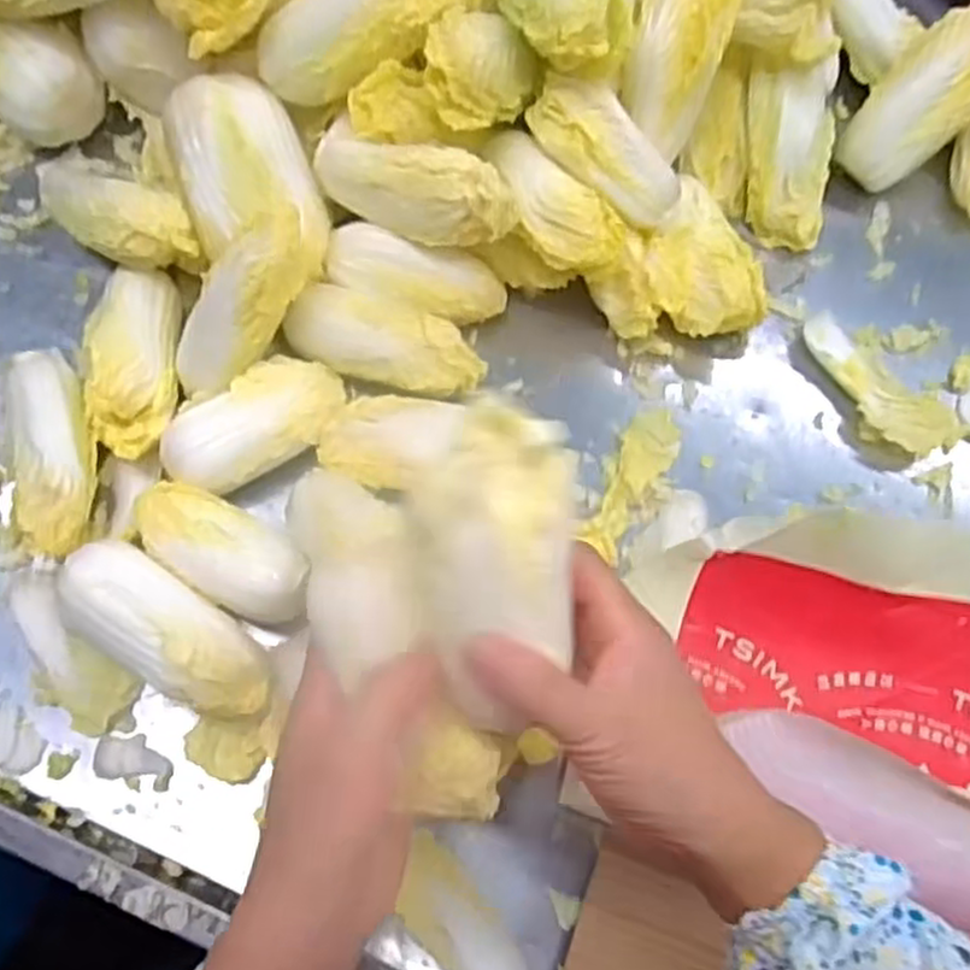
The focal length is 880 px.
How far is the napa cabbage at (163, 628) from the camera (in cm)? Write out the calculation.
Opposite edges: (65, 560), (267, 706)
Real size ≈ 13.5 cm
Size in the image = sqrt((267 - 65)^2 + (706 - 560)^2) = 249 px
Depth = focal length * real size / size in the image = 880 * 13.5 / 249 = 47.7 cm
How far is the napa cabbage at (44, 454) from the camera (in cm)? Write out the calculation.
Opposite edges: (44, 350), (59, 559)
Real size ≈ 12.2 cm
Size in the image = sqrt((59 - 44)^2 + (559 - 350)^2) = 210 px
Depth = focal length * real size / size in the image = 880 * 12.2 / 210 = 51.1 cm
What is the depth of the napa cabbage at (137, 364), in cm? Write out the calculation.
Opposite edges: (132, 269), (125, 460)
Real size ≈ 11.4 cm
Size in the image = sqrt((132 - 125)^2 + (460 - 269)^2) = 191 px
Depth = focal length * real size / size in the image = 880 * 11.4 / 191 = 52.5 cm
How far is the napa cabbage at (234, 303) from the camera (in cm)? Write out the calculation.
Opposite edges: (293, 211), (186, 397)
Real size ≈ 12.0 cm
Size in the image = sqrt((293 - 186)^2 + (397 - 211)^2) = 215 px
Depth = focal length * real size / size in the image = 880 * 12.0 / 215 = 49.1 cm
